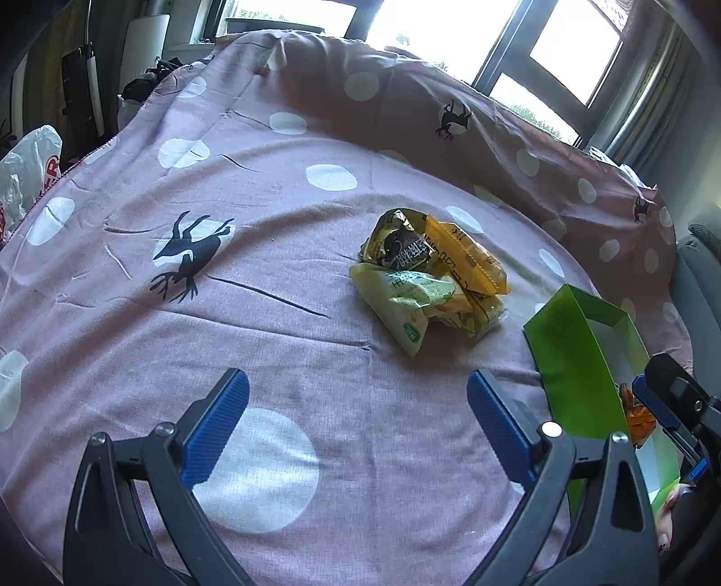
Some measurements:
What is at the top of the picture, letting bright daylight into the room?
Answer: Window
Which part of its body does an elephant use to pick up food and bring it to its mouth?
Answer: An elephant uses its trunk to pick up food.
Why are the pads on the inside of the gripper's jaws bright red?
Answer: The pads on the gripper's jaws are blue, not red.
The sheet located at 271,316 closer than 7 centimeters to the lens?
Answer: no
Quick one: depth of the green box located at 572,361? Use centimetres. Roughly is fine.
Answer: approximately 19 centimeters
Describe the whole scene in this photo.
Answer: A dark gripper with blue pads reaches over a pinkish-purple cloth patterned with pale dots and dark deer-like animals. A few crinkly packets lie in a pile on the cloth, and an open green box stands on the right. Behind it all are bright windows, with a curtain on the right.
pixel 221,331 vs pixel 382,100, which is further away
Answer: pixel 382,100
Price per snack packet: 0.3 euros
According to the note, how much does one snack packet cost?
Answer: 0.3 euros
depth check: pixel 431,163 vs pixel 293,266, which is farther
Answer: pixel 431,163
